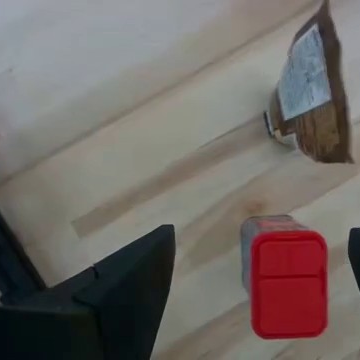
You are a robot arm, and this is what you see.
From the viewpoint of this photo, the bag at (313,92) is 6.4 inches away.
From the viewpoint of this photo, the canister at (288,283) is 7.5 inches away.
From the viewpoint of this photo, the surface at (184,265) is 11.4 inches away.
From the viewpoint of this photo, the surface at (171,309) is 11.6 inches away.
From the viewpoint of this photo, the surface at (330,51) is 5.7 inches away.
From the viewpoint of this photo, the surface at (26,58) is 11.0 inches away.
